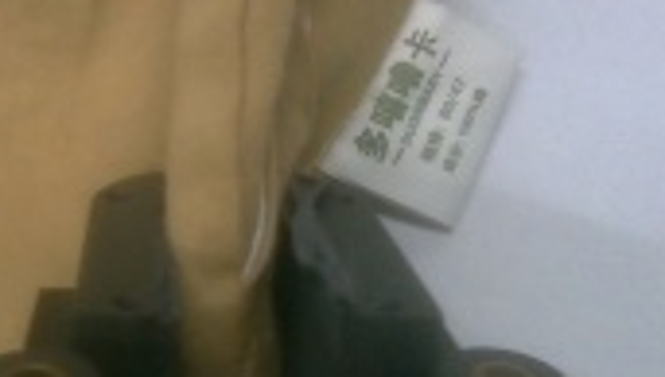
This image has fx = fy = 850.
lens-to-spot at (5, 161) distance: 93 mm.
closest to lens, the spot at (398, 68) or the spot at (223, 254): The spot at (223, 254).
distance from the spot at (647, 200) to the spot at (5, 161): 80 mm.
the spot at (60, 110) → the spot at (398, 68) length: 39 mm.
